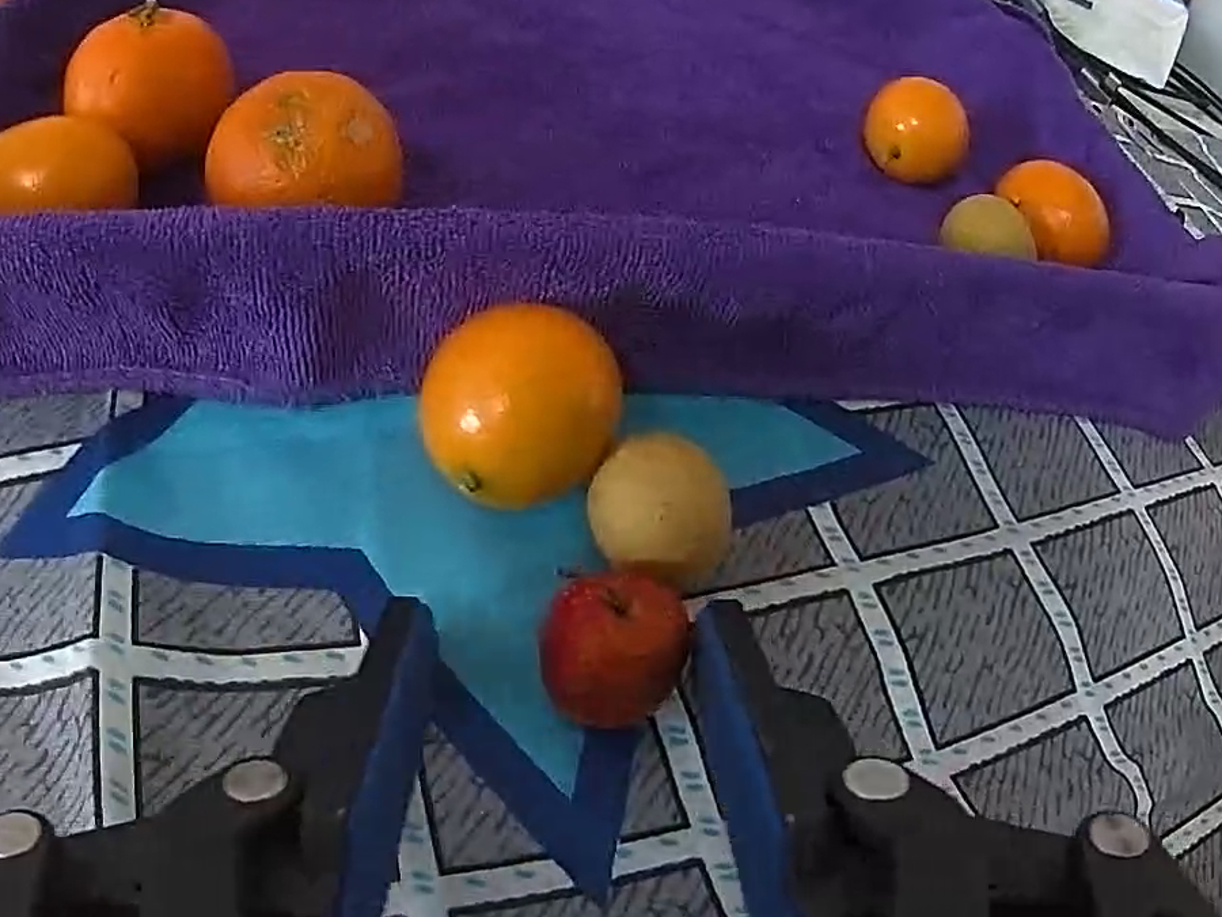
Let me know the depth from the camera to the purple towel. Approximately 22.7 cm.
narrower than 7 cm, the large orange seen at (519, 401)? yep
